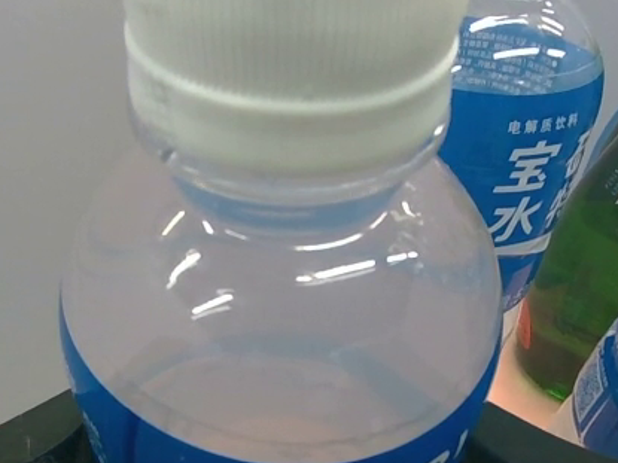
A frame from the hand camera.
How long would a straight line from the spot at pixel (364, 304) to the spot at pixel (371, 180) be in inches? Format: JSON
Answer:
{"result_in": 0.6}
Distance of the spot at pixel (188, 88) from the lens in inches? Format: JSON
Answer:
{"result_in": 2.4}
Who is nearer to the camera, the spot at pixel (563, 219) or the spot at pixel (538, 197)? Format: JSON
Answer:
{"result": "spot at pixel (538, 197)"}
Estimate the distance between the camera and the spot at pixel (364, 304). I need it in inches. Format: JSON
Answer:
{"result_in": 2.8}
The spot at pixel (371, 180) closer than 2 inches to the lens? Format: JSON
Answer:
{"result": false}
